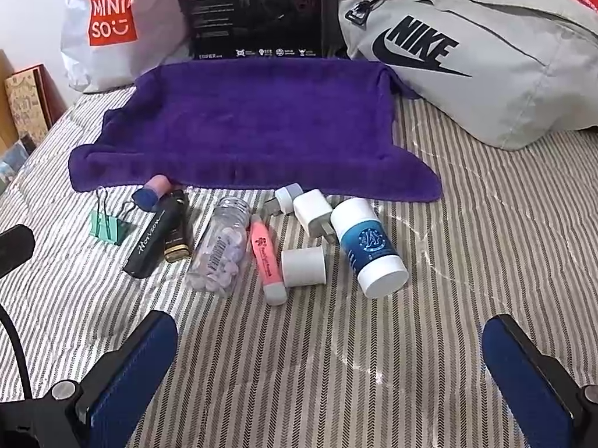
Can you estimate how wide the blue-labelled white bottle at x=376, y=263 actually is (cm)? approx. 3.3 centimetres
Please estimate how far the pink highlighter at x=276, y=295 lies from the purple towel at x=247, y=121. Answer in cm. approx. 23.3 centimetres
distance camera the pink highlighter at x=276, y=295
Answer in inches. approx. 10.1 inches
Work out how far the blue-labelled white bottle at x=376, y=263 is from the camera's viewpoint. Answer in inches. approx. 9.8 inches
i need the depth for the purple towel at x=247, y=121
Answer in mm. approx. 408 millimetres
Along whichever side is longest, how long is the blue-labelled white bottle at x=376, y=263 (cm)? approx. 8.0 centimetres
